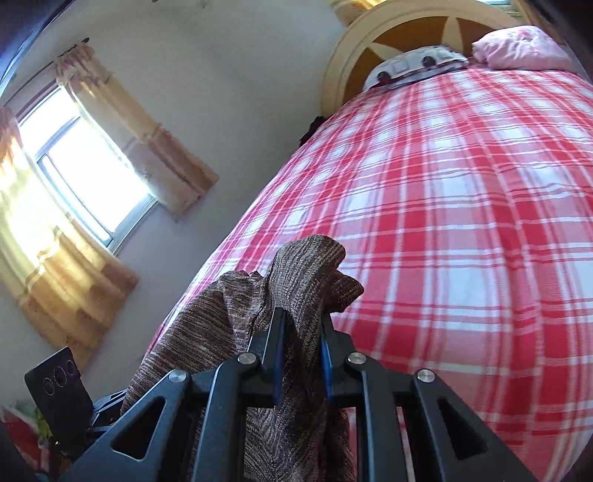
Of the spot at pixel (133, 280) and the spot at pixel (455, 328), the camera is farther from the spot at pixel (133, 280).
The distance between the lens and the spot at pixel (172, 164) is 121.1 centimetres.
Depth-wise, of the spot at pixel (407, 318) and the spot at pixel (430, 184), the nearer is the spot at pixel (407, 318).
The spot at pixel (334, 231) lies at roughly 35.8 centimetres from the camera.
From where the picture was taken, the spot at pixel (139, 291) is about 113.3 centimetres away.
